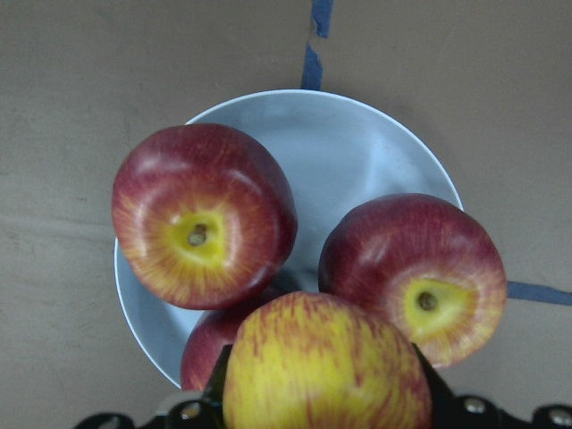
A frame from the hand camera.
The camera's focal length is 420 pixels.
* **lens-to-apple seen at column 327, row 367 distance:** 0.110 meters
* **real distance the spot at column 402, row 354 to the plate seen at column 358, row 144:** 0.117 meters
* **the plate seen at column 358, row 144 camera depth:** 0.209 meters
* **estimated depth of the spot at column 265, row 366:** 0.114 meters
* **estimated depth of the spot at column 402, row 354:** 0.120 meters
